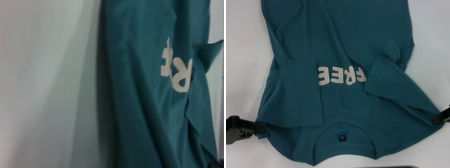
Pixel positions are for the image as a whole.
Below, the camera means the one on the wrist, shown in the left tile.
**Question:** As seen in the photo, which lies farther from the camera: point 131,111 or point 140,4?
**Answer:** point 140,4

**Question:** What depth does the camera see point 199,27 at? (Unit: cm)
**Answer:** 53.8 cm

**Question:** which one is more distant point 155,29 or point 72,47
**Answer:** point 155,29

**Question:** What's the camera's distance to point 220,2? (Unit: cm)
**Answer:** 85.7 cm

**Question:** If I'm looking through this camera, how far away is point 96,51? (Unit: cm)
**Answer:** 21.5 cm

